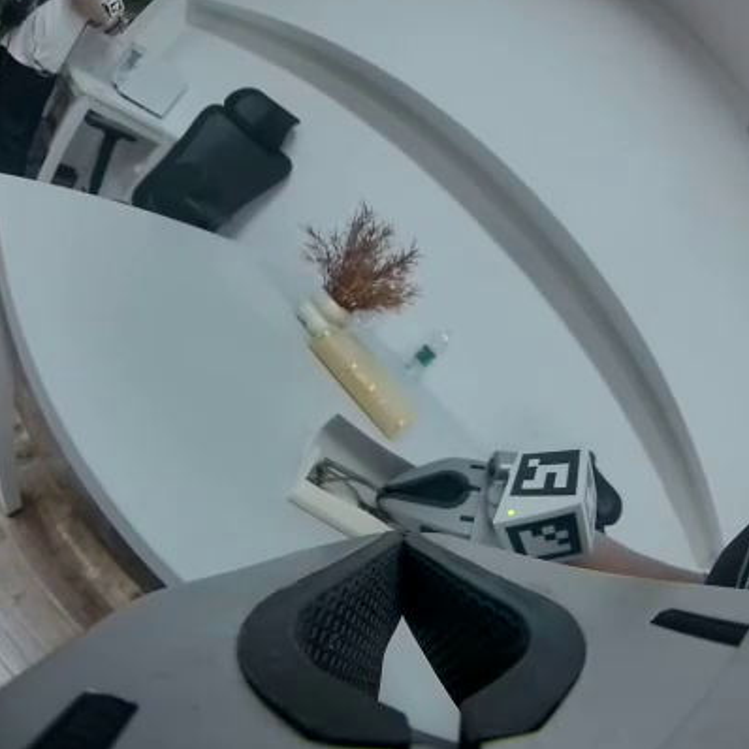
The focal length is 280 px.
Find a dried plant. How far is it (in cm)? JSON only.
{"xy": [360, 262], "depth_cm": 48.3}
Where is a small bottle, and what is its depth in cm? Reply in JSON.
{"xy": [439, 341], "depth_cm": 101.9}
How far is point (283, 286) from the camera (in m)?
0.620
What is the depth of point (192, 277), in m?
0.338
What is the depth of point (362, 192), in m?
0.941
